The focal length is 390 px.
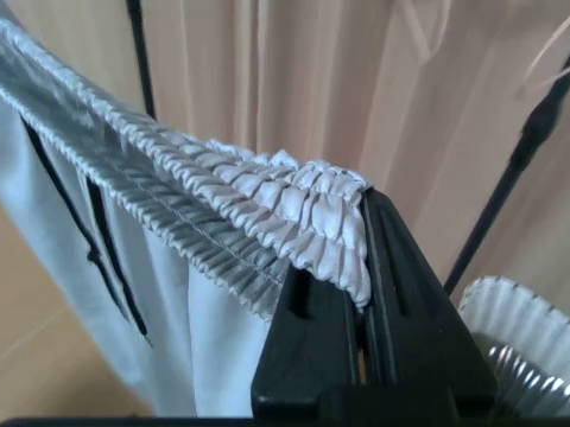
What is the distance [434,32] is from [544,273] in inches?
23.95

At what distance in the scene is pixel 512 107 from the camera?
2.237ft

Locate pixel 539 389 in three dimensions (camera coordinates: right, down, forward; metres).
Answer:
(0.506, 0.351, 0.713)

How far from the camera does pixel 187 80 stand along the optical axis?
3.541 feet

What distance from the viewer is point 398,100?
789 mm

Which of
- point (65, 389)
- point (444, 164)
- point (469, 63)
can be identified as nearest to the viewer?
point (469, 63)

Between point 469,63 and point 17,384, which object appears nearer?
point 469,63

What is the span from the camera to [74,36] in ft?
3.921

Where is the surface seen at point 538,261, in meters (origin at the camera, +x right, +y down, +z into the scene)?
(0.593, 0.112, 0.843)

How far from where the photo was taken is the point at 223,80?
986 millimetres

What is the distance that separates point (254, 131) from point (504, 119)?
611mm

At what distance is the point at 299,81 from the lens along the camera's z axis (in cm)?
89.4

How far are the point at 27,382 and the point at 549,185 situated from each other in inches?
52.07

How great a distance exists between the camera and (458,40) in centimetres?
66.8

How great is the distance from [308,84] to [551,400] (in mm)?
827

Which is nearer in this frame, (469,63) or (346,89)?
(469,63)

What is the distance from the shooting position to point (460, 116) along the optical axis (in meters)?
0.747

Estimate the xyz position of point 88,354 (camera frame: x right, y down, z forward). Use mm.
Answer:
(-537, 388, 1112)

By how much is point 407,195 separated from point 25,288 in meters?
1.162

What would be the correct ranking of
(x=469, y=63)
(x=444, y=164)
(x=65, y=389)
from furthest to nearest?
(x=65, y=389) > (x=444, y=164) > (x=469, y=63)

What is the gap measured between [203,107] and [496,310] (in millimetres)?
903

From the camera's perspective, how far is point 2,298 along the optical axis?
1213 millimetres

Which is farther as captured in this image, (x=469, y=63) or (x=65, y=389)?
(x=65, y=389)
